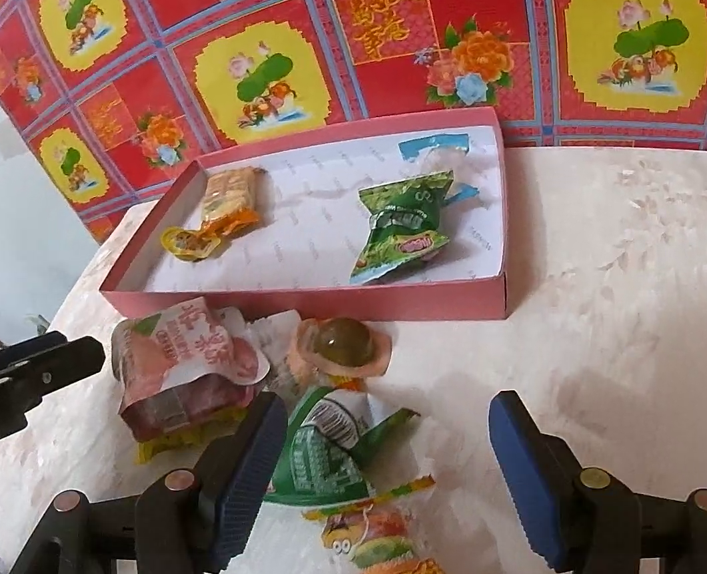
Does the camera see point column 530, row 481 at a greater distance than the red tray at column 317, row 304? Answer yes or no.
no
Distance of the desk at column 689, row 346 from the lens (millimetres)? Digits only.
143
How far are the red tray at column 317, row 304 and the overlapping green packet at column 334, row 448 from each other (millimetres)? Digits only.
82
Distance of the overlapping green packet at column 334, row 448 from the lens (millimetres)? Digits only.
143
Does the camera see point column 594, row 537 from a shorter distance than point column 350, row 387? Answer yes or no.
yes
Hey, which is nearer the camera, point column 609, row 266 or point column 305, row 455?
point column 305, row 455
